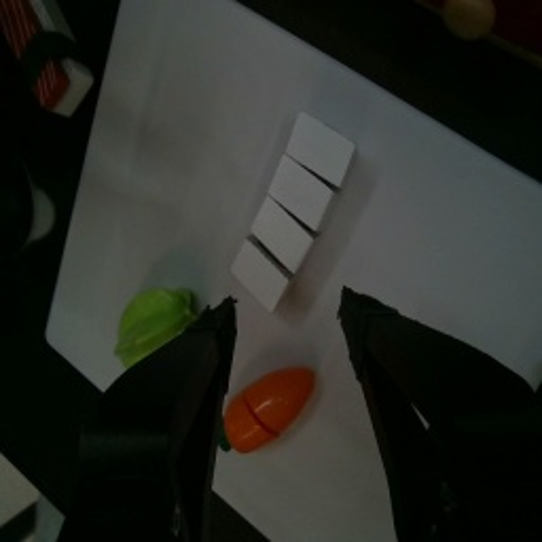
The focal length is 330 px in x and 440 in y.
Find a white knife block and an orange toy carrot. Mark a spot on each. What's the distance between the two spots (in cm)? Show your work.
White knife block: pixel (295, 208), depth ≈ 20.4 cm
Orange toy carrot: pixel (272, 407), depth ≈ 23.6 cm
Offset in the image plane ≈ 10.2 cm
Depth offset = 23.6 − 20.4 = 3.2 cm
Distance = √(offset in the image plane² + depth offset²) = √(10.2² + 3.2²) = 10.7 cm
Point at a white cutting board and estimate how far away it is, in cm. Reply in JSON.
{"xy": [447, 233], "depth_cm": 21.5}
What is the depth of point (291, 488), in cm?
26.7
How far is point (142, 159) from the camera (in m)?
0.276
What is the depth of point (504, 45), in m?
0.194
